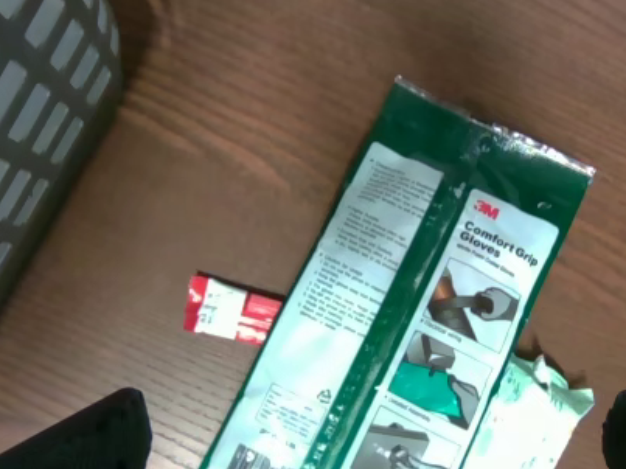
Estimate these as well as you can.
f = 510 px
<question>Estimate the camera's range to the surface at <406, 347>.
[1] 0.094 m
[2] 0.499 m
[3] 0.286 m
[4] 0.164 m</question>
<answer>3</answer>
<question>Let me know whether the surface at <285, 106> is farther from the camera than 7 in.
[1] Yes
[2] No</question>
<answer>1</answer>
